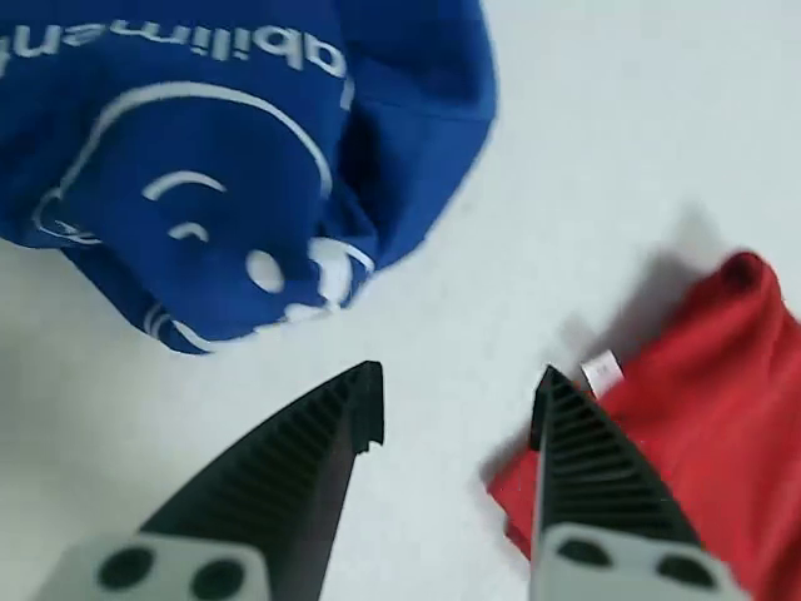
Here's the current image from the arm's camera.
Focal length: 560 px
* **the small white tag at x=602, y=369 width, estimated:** 1.4 cm
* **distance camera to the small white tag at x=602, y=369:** 23.8 cm
